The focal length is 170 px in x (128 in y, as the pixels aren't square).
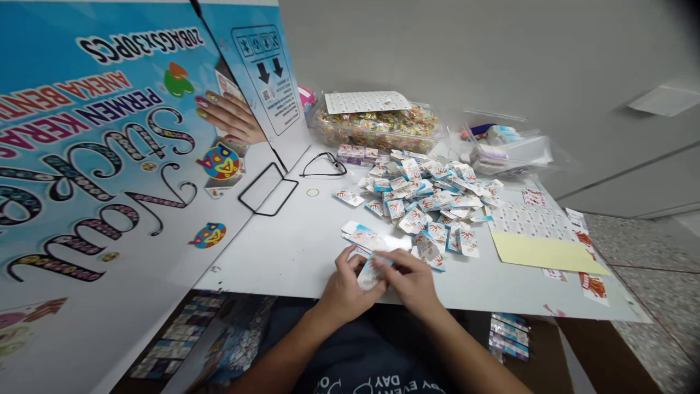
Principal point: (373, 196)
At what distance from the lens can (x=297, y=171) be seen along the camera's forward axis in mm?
517

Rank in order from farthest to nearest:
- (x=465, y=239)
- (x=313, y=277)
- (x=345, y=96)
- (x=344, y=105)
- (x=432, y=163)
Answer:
(x=345, y=96)
(x=344, y=105)
(x=432, y=163)
(x=465, y=239)
(x=313, y=277)

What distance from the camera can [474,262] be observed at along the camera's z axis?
40.5 centimetres

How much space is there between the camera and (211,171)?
0.270 meters

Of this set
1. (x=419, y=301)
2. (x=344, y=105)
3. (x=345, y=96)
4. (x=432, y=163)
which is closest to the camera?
(x=419, y=301)

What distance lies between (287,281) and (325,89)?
0.859 meters

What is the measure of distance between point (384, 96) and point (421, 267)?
0.684 meters

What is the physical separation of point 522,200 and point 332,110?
729 millimetres

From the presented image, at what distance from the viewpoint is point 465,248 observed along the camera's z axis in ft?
1.280

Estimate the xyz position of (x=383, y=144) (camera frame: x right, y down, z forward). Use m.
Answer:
(0.036, -0.240, 0.596)

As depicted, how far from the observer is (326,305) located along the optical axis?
0.268 m

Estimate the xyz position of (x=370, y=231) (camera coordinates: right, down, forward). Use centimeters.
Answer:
(-0.7, 10.8, 41.3)

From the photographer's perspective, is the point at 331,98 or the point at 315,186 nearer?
the point at 315,186

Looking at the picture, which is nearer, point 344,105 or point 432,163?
point 432,163

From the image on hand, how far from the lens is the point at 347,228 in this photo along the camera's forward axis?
0.412 metres

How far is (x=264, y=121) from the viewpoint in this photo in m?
0.356

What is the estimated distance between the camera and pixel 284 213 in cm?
42.1

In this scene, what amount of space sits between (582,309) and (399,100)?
0.858 metres

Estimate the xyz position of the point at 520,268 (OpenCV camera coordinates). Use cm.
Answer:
(35.5, 22.9, 41.6)

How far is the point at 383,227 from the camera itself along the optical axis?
438mm

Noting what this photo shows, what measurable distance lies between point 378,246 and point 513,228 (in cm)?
40.4

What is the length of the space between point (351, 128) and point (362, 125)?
38 millimetres

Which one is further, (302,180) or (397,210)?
(302,180)
